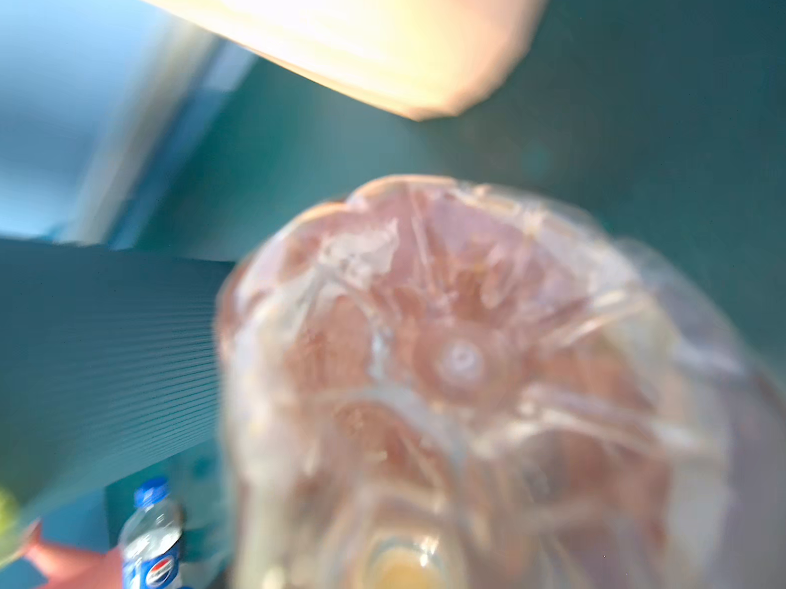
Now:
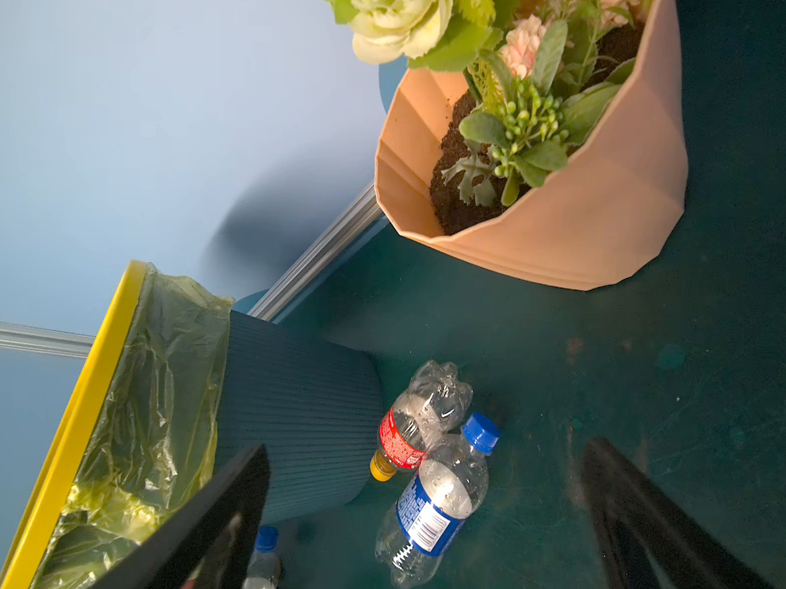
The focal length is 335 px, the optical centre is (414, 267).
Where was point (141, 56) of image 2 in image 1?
out of view
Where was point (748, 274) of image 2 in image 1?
[614, 47]
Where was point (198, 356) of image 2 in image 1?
out of view
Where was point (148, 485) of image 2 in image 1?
out of view
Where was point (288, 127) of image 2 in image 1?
out of view
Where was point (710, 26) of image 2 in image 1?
out of view
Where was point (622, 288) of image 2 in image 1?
[489, 103]
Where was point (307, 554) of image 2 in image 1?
[207, 491]
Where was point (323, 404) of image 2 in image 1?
[160, 328]
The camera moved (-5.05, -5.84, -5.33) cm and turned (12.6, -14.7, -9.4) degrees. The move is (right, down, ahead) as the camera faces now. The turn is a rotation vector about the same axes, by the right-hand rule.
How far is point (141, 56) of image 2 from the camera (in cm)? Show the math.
Match in image 1: out of view, so can't triangulate
Depth by eye ≈ 34.1 cm
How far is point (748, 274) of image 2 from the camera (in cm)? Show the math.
Match in image 1: (614, 47)
Lens distortion: small, but non-square pixels can throw off triangulation
Depth by eye ≈ 22.7 cm
